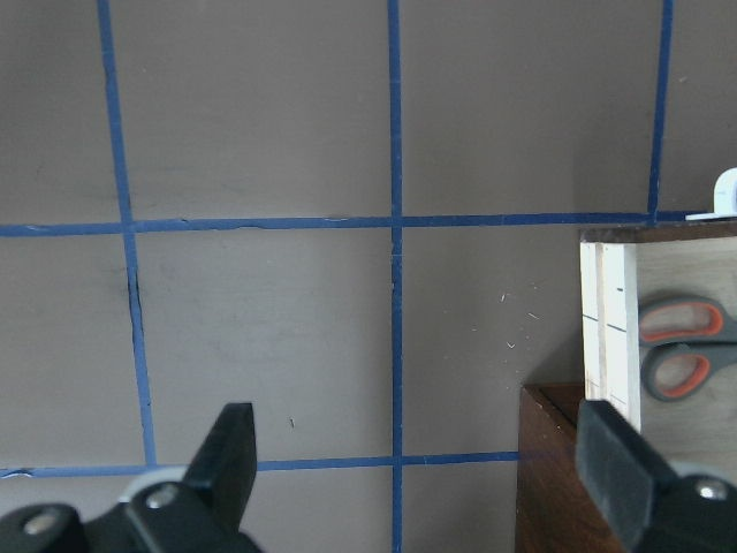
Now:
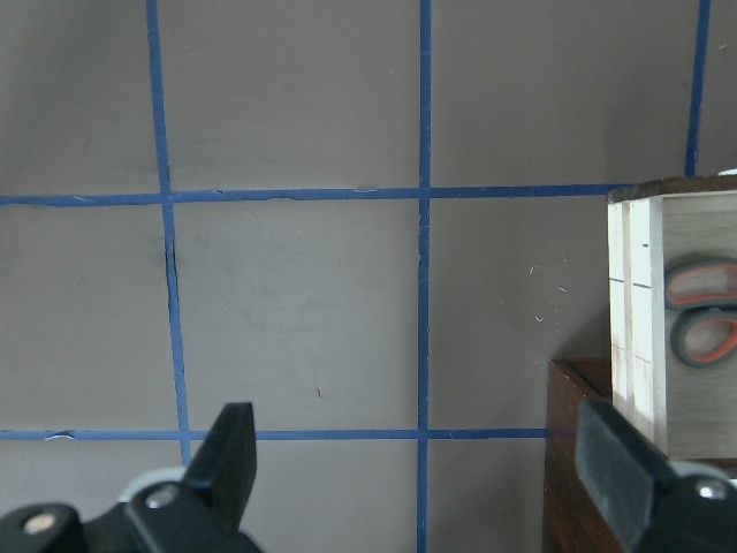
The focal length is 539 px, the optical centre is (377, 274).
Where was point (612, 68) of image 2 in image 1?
[581, 98]
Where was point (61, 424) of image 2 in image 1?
[18, 462]
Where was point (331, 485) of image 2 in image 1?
[304, 515]
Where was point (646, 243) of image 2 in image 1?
[621, 288]
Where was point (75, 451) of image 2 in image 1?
[34, 490]
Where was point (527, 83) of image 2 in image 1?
[499, 112]
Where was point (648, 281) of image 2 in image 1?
[624, 325]
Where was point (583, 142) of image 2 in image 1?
[553, 171]
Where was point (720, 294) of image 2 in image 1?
[687, 330]
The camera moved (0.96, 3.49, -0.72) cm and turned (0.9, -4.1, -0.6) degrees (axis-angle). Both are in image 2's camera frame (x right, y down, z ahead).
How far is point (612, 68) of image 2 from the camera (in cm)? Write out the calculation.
Same point in image 1: (581, 98)
Lens distortion: small
Corrected for the turn = (581, 98) rotated by (-0.9, 4.1, 0.6) degrees = (627, 105)
Disparity in y = 105 - 68 = 37 px
Pixels from centre = 105 - 274 = -169 px
Depth = (focal length * move down - pixels from centre * move ahead) / disparity = (539 * 3.49 - (-169) * (-0.72)) / 37 = (1881.11 - 121.68) / 37 = 1759.43 / 37 = 47.6 cm
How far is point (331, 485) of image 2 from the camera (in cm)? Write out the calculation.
Same point in image 1: (304, 515)
Lens distortion: small
Corrected for the turn = (304, 515) rotated by (-0.9, 4.1, 0.6) degrees = (340, 523)
Disparity in y = 523 - 485 = 38 px
Pixels from centre = 523 - 274 = 249 px
Depth = (focal length * move down - pixels from centre * move ahead) / disparity = (539 * 3.49 - 249 * (-0.72)) / 38 = (1881.11 - (-179.28)) / 38 = 2060.39 / 38 = 54.2 cm
